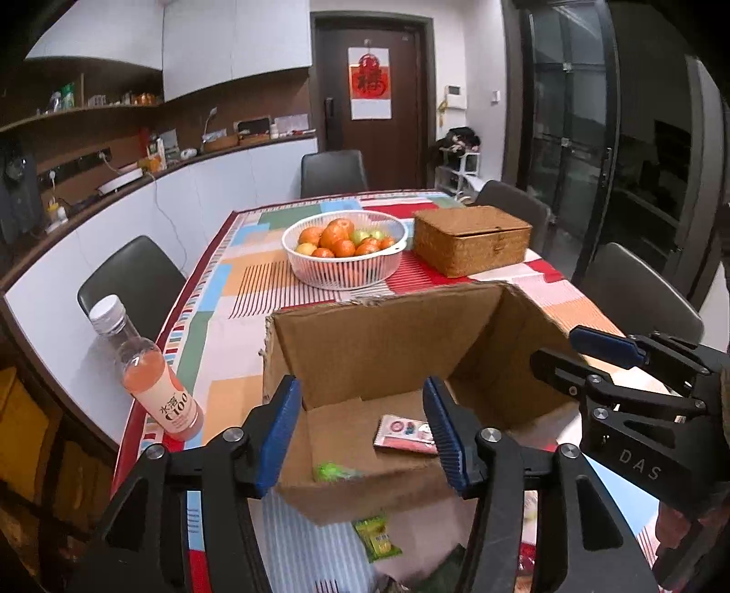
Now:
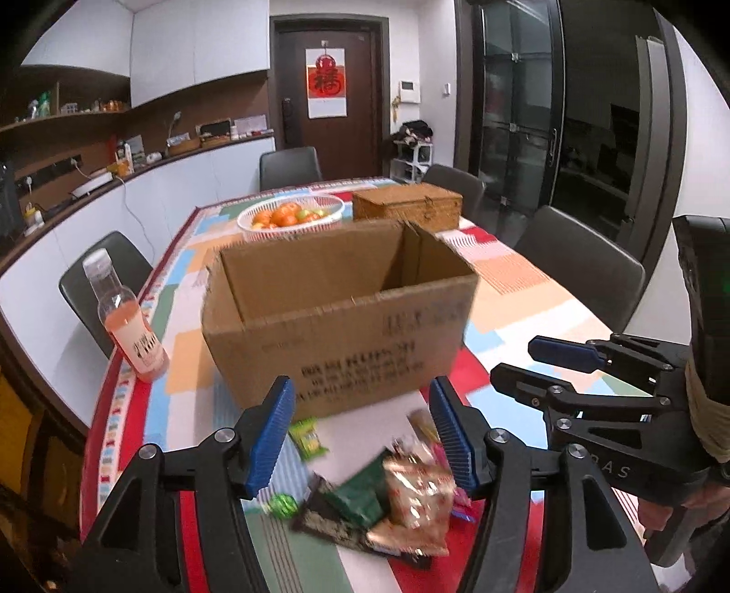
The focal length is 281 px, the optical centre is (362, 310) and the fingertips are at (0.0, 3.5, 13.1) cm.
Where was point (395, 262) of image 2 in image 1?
[486, 328]
